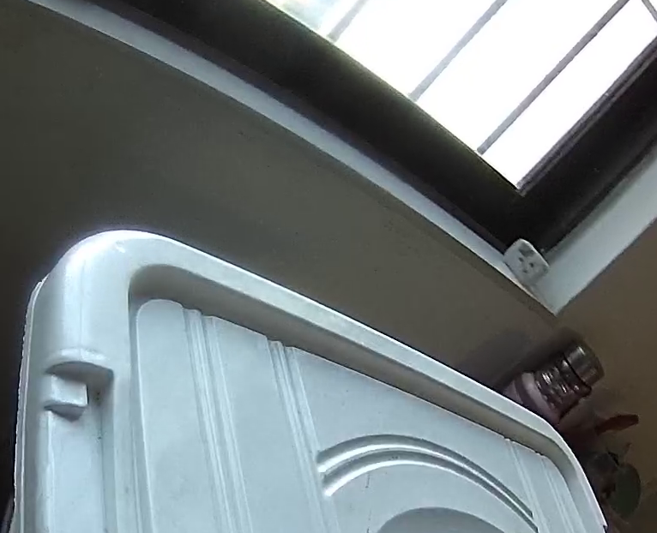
Pixel column 19, row 248 — depth?

60.6 cm.

Please tell me the depth of pixel column 143, row 154 as seen from the camera.

59.8 cm.

How far is pixel column 379, row 38 from me, looking through this camera?

77.5 cm.

which is deeper pixel column 82, row 462 or pixel column 3, row 258

Pixel column 3, row 258.

Need to know if pixel column 123, row 380 is further from the camera than pixel column 338, row 254. True or false?

False.

Compute the norm of the vector from pixel column 338, row 254 to pixel column 3, row 258.

36.1 cm.

